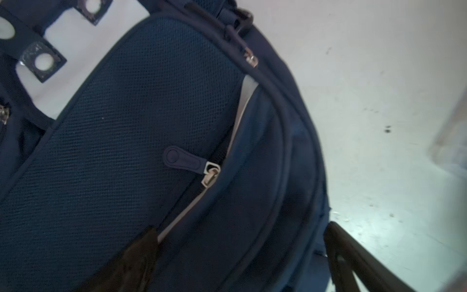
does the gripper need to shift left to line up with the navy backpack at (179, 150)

yes

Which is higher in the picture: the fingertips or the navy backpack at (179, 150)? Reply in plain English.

In the picture, the navy backpack at (179, 150) appears higher than the fingertips.

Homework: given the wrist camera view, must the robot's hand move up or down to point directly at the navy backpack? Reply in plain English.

Direction: up.

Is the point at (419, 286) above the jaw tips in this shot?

No.

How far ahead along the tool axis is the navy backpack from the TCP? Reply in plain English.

Looks like 37 mm.

